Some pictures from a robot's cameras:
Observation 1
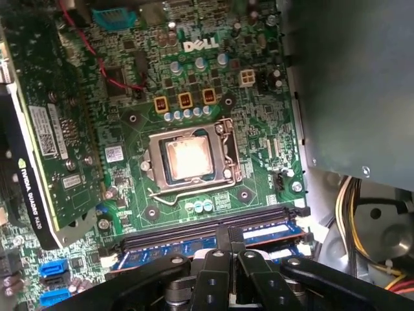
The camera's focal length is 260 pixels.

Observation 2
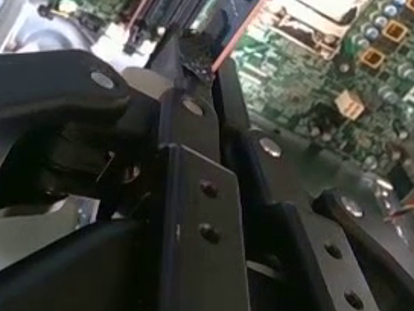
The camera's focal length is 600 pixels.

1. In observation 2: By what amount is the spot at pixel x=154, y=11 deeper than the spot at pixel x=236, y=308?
8.9 inches
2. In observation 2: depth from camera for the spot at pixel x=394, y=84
13.6 inches
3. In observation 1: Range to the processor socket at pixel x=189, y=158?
7.7 inches
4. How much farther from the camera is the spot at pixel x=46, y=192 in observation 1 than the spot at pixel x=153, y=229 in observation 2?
1.6 inches
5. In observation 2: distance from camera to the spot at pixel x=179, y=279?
2.9 inches
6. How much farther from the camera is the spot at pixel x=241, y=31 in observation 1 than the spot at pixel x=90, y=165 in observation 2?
3.4 inches
